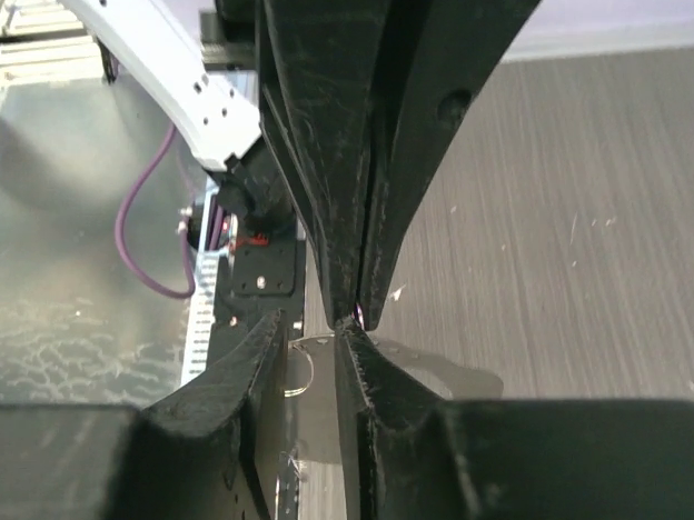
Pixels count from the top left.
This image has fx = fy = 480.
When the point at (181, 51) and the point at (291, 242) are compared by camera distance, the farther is the point at (291, 242).
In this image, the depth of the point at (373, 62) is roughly 96mm.
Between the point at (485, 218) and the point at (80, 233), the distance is 487mm.
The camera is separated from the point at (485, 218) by 548mm.
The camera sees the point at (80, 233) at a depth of 578mm.
